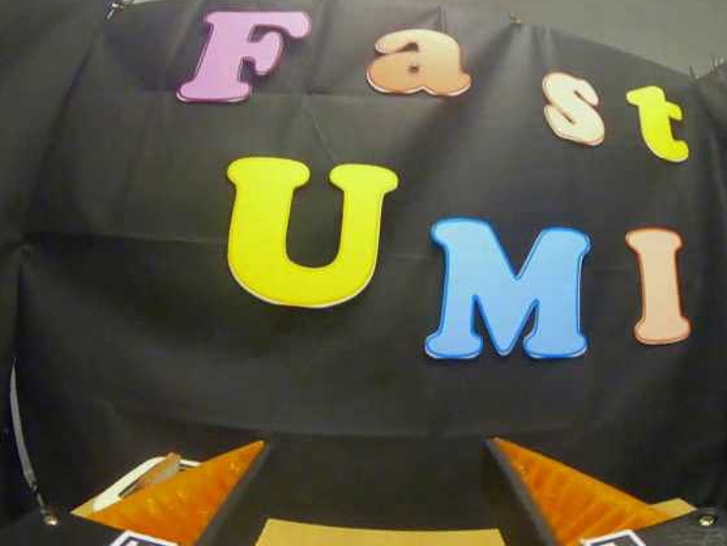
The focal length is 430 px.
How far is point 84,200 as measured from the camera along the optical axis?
71.0 centimetres

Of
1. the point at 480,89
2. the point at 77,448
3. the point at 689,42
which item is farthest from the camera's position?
the point at 689,42

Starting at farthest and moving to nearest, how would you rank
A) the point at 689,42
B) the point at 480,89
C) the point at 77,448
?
the point at 689,42, the point at 480,89, the point at 77,448

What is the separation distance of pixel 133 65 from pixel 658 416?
1503 millimetres

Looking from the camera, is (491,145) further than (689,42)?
No

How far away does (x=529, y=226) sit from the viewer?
2.567 feet

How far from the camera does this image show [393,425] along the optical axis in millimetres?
694

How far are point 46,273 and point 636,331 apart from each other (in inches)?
47.87

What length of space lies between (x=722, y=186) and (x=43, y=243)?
1.599 m

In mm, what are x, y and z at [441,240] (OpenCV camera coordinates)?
(141, -67, 763)

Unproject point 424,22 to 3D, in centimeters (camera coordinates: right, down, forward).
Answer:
(14.2, -71.3, 88.6)

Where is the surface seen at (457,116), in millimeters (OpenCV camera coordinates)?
(191, -373, 821)

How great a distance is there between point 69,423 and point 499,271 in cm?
91.0

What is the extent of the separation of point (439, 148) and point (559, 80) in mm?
421

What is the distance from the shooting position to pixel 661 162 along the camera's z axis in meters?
0.840

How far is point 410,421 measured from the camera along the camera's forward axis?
2.288ft

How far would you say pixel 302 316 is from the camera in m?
0.718

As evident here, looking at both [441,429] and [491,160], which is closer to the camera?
[441,429]

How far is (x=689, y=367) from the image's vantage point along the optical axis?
0.758 metres

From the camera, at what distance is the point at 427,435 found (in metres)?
0.694

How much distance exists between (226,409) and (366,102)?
72.0 centimetres

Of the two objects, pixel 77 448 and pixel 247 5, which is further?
pixel 247 5

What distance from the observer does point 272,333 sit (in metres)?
0.709
